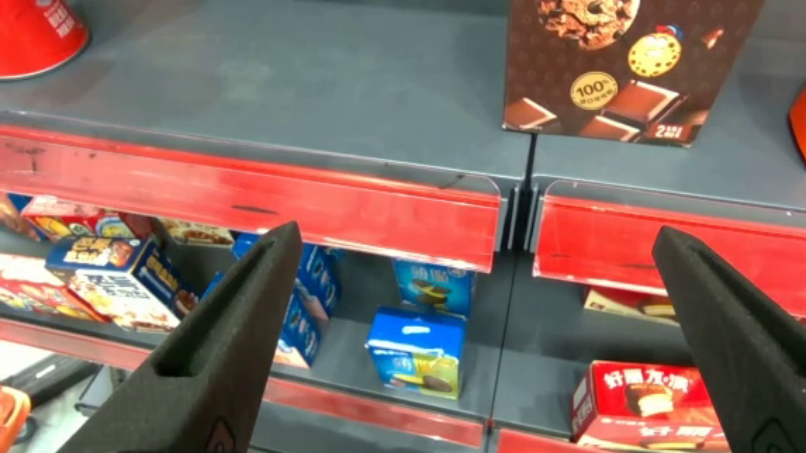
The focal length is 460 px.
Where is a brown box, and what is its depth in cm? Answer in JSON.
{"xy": [621, 62], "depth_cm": 18.8}
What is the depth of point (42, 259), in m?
0.557
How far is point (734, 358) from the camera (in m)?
0.090
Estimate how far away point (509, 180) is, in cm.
21.2
